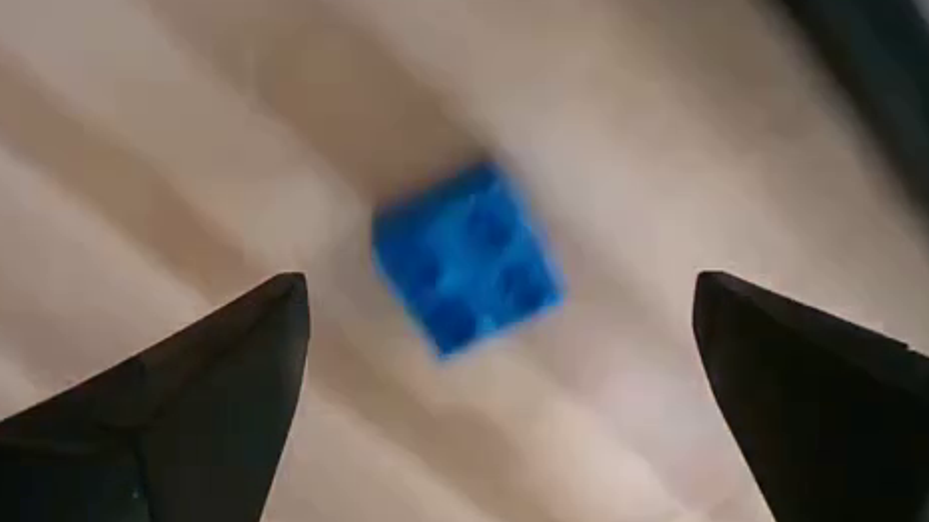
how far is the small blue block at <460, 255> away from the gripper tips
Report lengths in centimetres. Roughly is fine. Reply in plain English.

From the fingertips, the distance to the small blue block at <460, 255> comes to 3 cm.

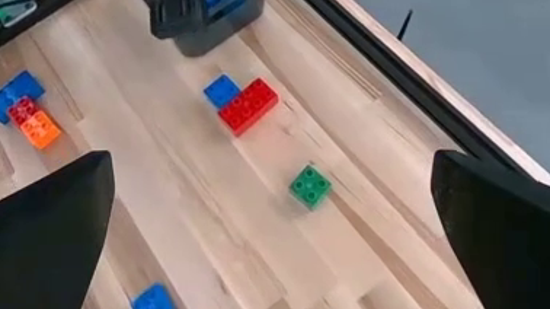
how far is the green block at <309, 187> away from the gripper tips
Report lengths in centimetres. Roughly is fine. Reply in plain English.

From the fingertips, the distance to the green block at <309, 187> comes to 38 cm.

